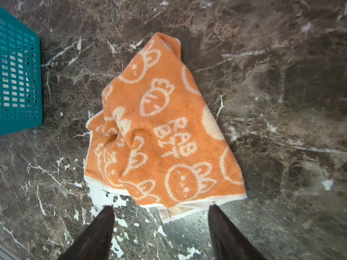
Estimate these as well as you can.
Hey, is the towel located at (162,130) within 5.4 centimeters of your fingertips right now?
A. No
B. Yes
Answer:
A
